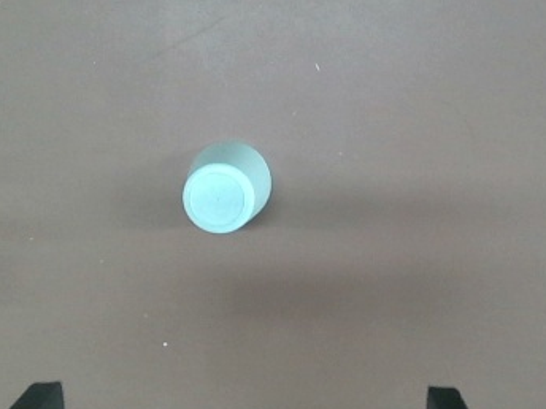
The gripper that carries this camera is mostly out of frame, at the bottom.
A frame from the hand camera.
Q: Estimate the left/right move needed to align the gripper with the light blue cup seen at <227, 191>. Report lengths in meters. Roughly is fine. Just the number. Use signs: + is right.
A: -0.04
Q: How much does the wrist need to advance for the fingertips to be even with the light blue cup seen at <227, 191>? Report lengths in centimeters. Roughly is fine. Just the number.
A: 32
